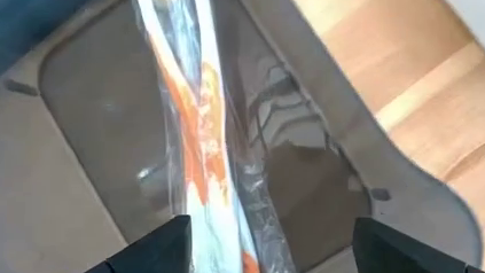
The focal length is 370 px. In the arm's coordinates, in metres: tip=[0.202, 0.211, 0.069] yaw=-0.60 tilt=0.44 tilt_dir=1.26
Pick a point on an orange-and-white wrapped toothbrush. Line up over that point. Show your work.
Orange-and-white wrapped toothbrush: at (211, 174)
Spot straight below the gripper: (278, 216)
Error right in the image ≈ -0.026 m
Error up in the image ≈ 0.020 m
Image right, in the arm's axes = (cos(yaw), sin(yaw)) = (cos(-0.60), sin(-0.60)) = (0.825, -0.565)
Image up, in the arm's axes = (-sin(yaw), cos(yaw)) = (0.565, 0.825)
Move = error right * image right + error up * image up = -0.026 * (0.825, -0.565) + 0.020 * (0.565, 0.825) = (-0.010, 0.031) m
New position = tip + move = (0.202, 0.211) + (-0.010, 0.031) = (0.192, 0.242) m
Distance to move = sqrt((-0.010)^2 + 0.031^2) = 0.033 m
Lined up before the move (within 0.02 m)? 0.033 >= 0.02, so no
